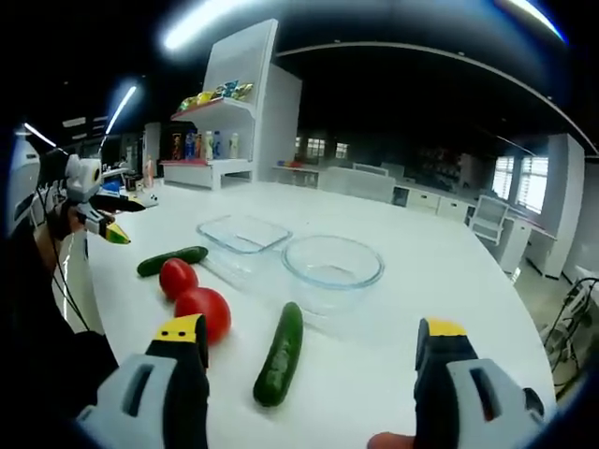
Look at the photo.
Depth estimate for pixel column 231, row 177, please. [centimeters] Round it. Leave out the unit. 151
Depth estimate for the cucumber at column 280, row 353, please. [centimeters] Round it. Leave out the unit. 17
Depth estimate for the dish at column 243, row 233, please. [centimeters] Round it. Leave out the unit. 50
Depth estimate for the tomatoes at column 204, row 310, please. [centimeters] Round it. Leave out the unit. 18
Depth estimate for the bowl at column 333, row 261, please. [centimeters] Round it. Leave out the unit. 40
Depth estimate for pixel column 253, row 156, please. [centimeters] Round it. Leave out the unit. 124
